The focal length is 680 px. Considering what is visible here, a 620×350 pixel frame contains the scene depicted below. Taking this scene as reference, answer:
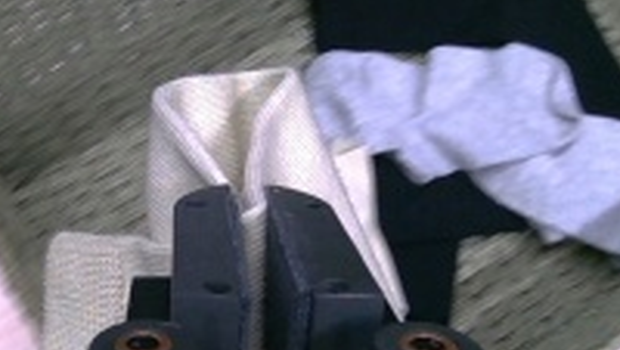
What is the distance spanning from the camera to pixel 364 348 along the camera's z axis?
0.282 feet

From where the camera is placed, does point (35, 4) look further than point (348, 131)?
No

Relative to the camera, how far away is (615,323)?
1.050ft

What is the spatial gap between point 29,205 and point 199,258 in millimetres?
278

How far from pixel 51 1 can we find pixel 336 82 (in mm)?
148

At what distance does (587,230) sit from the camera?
36.1 centimetres

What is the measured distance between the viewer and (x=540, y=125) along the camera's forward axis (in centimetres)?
36.6

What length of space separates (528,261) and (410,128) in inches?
3.75

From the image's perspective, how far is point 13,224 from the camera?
284 millimetres

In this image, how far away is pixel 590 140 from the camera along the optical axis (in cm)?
37.9

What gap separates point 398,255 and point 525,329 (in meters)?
0.079

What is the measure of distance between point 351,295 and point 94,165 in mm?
291

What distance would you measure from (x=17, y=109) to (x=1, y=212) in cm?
9.0

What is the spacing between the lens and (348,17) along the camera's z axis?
0.389 meters

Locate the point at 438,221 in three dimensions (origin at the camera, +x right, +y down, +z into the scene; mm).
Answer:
(64, 25, 360)

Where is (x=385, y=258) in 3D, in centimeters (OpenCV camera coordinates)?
(3.7, 4.3, 34.6)

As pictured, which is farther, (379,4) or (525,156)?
(379,4)

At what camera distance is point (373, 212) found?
1.126 ft

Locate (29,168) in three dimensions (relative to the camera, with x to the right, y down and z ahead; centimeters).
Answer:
(-14.9, -0.4, 34.3)

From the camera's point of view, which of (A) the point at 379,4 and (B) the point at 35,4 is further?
(A) the point at 379,4

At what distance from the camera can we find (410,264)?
0.352m

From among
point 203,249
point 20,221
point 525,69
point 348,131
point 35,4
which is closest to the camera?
point 203,249

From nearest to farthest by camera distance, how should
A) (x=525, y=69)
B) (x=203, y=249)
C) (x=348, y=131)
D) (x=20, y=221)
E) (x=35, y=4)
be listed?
(x=203, y=249), (x=35, y=4), (x=20, y=221), (x=348, y=131), (x=525, y=69)
